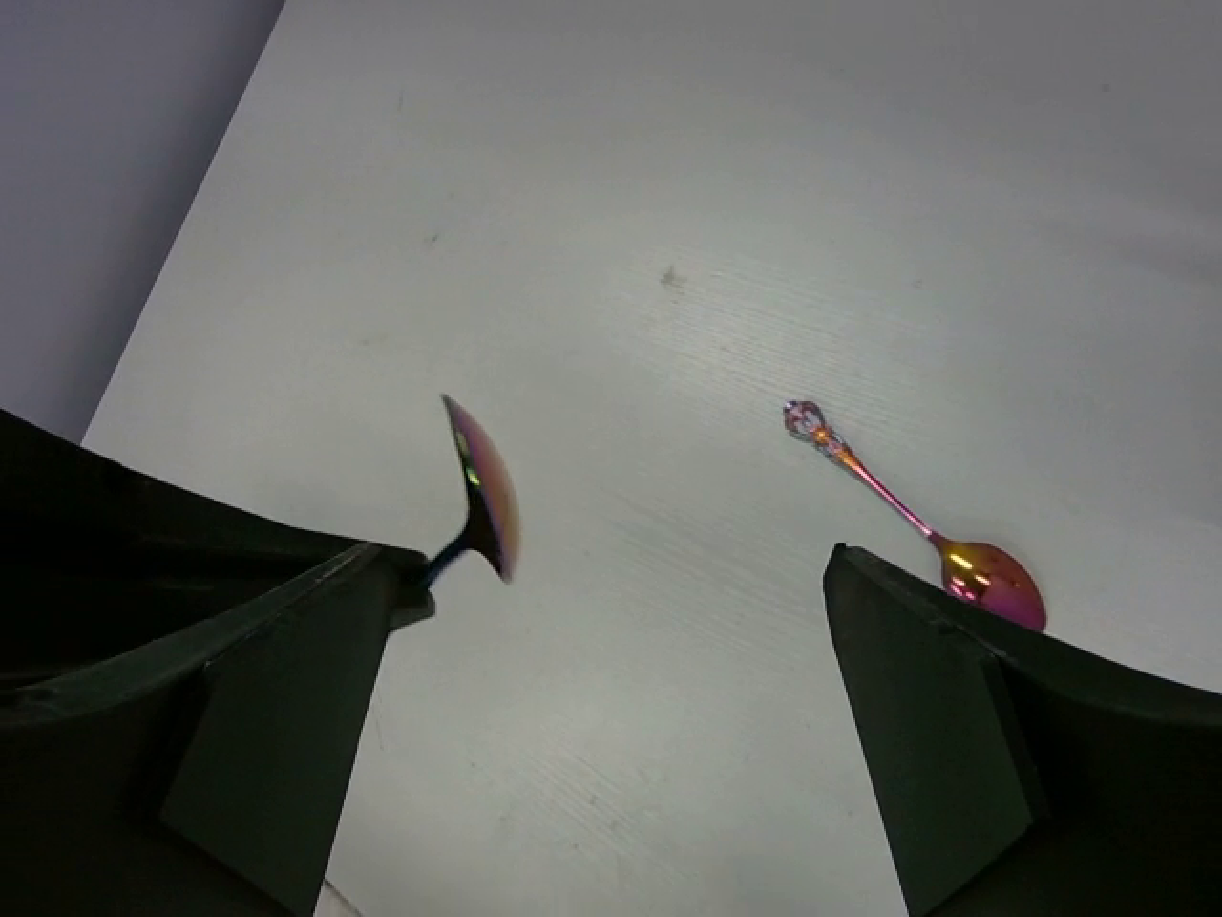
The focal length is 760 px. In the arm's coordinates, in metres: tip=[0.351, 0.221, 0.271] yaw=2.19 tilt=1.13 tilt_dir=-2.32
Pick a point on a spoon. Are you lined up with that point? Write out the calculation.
Spoon: pixel (982, 574)
Where the gripper would land, going straight down: (819, 605)
Error right in the image ~ 0.078 m
Error up in the image ~ 0.012 m
Image right, in the arm's axes = (cos(yaw), sin(yaw)) = (cos(2.19), sin(2.19)) = (-0.580, 0.814)
Image up, in the arm's axes = (-sin(yaw), cos(yaw)) = (-0.814, -0.580)
Move = error right * image right + error up * image up = 0.078 * (-0.580, 0.814) + 0.012 * (-0.814, -0.580) = (-0.055, 0.057) m
Goal = tip + move = (0.351, 0.221) + (-0.055, 0.057) = (0.296, 0.278) m
Distance to move = sqrt((-0.055)**2 + 0.057**2) = 0.079 m
Lined up (within 0.02 m)? 0.079 >= 0.02, so no
